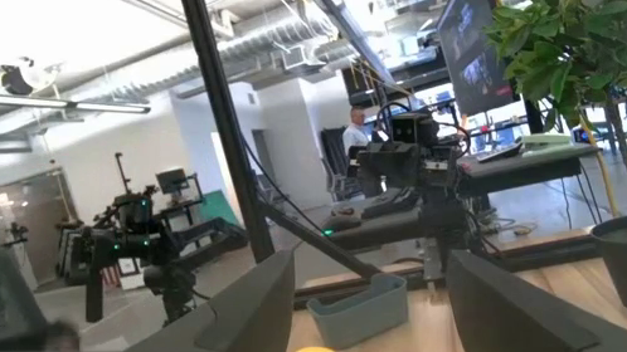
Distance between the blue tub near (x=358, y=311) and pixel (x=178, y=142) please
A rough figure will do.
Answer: I'd say 16 feet.
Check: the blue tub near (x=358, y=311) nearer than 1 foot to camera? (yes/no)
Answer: no
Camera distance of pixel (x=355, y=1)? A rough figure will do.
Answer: The depth is 14 feet.
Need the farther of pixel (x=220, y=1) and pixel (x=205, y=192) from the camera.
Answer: Pixel (x=205, y=192), by depth.
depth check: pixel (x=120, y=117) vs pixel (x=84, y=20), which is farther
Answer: Pixel (x=120, y=117) is the more distant one.
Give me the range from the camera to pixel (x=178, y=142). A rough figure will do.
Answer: It's about 17 feet away.
